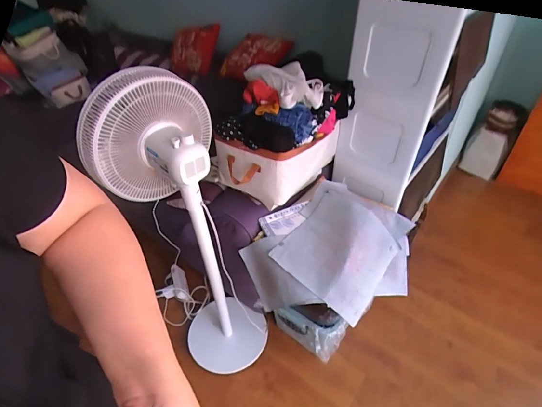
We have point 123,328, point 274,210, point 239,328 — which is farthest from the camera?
point 239,328

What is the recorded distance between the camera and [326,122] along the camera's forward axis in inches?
40.59

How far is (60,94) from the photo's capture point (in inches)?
85.62

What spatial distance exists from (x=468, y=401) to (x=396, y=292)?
59.0 centimetres

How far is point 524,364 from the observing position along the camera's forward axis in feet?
4.299

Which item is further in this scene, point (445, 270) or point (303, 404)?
point (445, 270)

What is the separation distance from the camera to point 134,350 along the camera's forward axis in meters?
0.304

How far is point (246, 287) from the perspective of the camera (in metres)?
1.344

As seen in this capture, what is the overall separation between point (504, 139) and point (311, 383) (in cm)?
183.3

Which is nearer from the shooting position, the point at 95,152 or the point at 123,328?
the point at 123,328

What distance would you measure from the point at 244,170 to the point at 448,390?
1138 mm

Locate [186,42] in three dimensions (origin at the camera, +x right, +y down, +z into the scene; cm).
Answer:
(-50.1, -94.9, 190.0)

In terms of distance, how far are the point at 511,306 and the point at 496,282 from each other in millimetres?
132

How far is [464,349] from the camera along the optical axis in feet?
4.422

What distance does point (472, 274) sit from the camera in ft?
5.307

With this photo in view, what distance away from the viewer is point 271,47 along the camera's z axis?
147.6 centimetres

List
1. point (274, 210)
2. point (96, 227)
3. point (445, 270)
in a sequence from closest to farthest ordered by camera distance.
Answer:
point (96, 227) < point (274, 210) < point (445, 270)

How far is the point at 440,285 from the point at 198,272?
1.201 metres

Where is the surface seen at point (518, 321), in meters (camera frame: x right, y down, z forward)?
(1.091, 0.522, 1.423)

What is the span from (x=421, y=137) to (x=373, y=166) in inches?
7.94

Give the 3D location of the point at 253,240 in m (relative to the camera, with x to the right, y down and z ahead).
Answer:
(-0.062, 0.129, 1.118)

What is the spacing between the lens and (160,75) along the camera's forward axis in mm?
729

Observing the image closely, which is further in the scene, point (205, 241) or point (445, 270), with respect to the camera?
point (445, 270)
